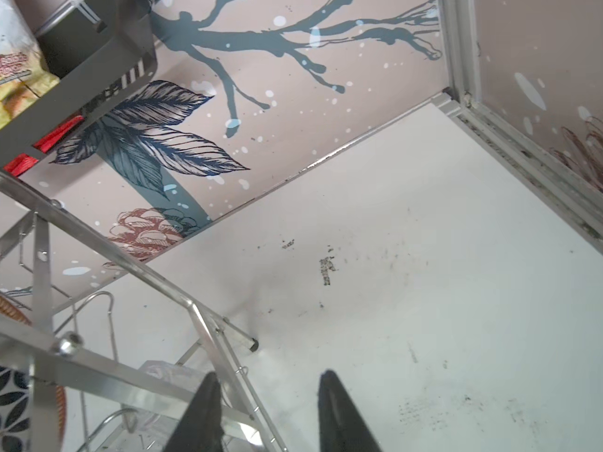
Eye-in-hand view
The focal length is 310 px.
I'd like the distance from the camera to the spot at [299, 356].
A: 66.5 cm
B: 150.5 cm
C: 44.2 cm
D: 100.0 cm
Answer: C
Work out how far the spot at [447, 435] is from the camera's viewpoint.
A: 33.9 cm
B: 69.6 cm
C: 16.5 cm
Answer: A
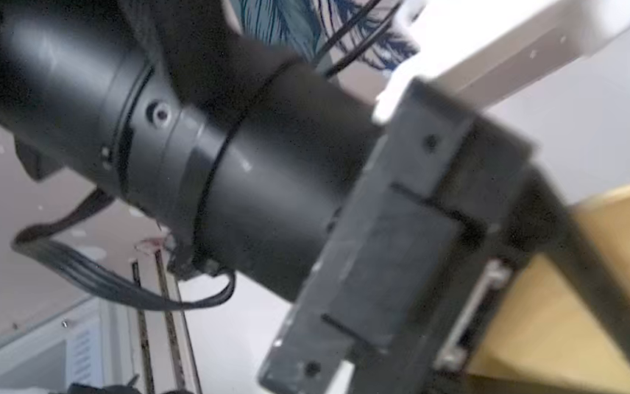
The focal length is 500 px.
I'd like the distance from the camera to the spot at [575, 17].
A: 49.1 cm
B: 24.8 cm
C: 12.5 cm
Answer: C
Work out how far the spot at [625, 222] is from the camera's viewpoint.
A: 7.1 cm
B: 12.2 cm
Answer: B
